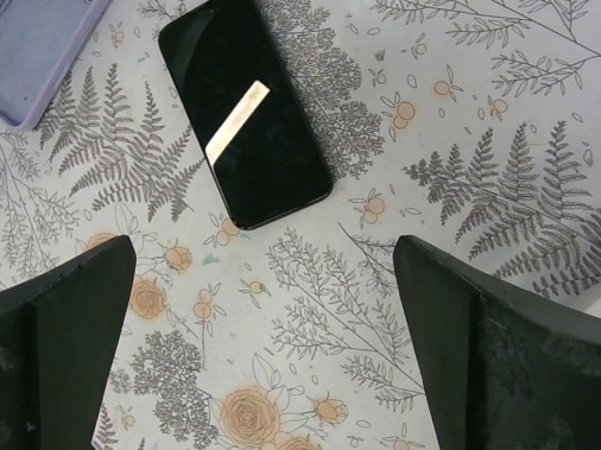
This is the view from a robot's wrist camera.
Input: Actual length of the black phone, please. [metres]
Output: 0.145 m
Input: From the camera, how far is the lilac case? [metres]
Output: 0.344 m
Input: Tell me how wide the black phone is. [metres]
Output: 0.070 m
